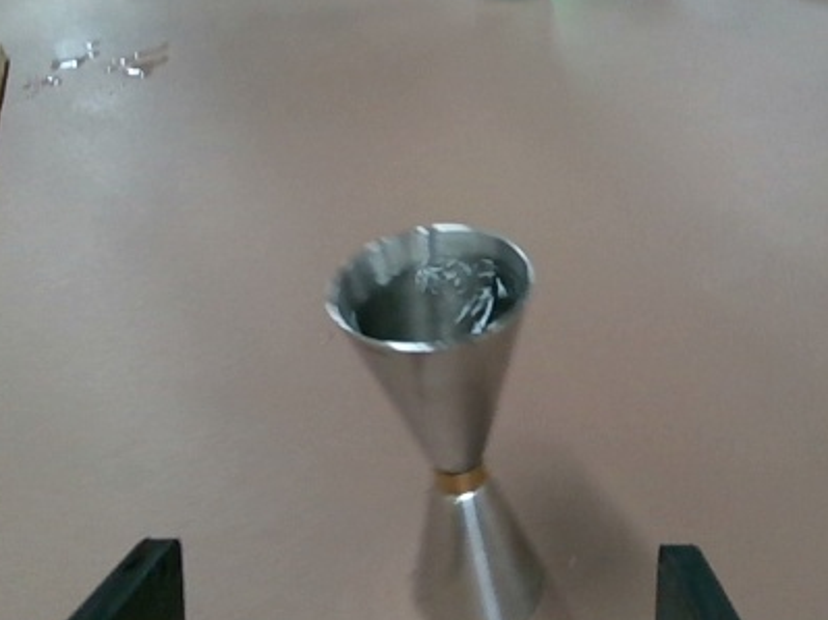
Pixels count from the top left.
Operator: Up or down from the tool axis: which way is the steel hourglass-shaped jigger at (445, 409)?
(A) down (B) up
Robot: B
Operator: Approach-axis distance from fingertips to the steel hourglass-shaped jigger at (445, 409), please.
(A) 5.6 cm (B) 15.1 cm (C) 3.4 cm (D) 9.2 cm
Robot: C
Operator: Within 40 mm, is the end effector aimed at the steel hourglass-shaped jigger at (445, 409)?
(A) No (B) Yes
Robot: B
